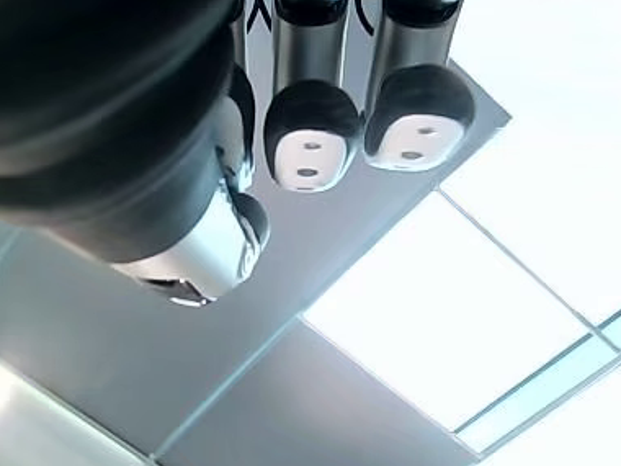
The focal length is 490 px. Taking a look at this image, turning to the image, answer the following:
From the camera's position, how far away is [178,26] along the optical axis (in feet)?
0.197

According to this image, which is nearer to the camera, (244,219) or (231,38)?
(231,38)

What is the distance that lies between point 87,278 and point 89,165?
1874mm

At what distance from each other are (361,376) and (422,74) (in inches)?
78.89

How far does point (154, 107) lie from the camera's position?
0.226ft

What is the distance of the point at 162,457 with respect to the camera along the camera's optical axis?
205.9 centimetres

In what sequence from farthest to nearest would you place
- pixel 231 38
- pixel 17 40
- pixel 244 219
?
pixel 244 219, pixel 231 38, pixel 17 40

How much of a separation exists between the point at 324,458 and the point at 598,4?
202.3 centimetres

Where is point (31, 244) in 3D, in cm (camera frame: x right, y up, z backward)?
(-101.2, -4.4, -168.6)

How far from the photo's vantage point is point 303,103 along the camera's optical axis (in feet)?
0.452

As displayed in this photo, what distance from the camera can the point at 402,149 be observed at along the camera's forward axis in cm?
14.3

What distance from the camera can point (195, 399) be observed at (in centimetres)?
198.3

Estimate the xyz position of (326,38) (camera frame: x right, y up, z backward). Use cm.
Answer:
(0.4, 5.3, -13.3)

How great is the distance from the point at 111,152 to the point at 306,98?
78mm

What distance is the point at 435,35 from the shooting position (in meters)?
0.128

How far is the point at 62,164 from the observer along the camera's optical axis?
0.066 m

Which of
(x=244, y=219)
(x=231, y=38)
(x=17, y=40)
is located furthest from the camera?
(x=244, y=219)

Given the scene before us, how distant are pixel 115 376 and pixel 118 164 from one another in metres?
2.067

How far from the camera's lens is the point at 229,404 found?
2008mm

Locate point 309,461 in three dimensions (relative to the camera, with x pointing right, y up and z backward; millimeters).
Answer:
(-12, -956, -2133)

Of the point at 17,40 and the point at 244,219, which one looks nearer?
the point at 17,40
